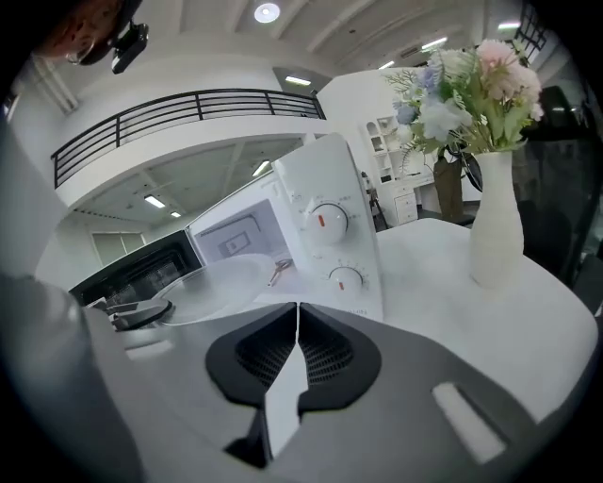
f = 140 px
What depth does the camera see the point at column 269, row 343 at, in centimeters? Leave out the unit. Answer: 7.3
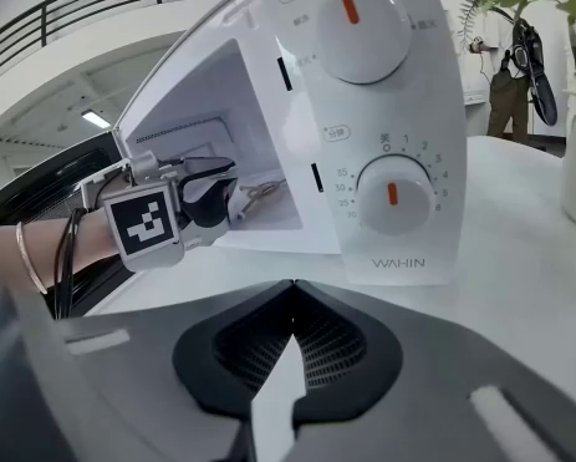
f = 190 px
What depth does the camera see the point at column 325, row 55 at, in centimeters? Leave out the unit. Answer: 5.0
